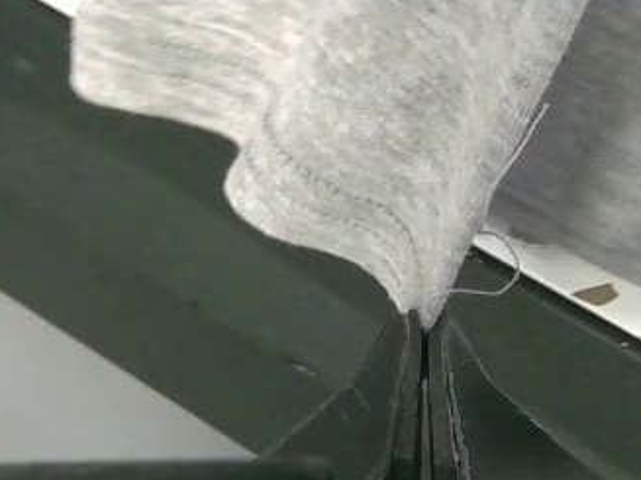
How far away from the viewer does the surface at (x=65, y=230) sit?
24.4 cm
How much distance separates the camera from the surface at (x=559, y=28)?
13.0 cm
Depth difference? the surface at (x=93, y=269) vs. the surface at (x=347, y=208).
8.2 cm
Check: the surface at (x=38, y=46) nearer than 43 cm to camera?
Yes
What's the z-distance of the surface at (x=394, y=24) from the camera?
14.6 cm
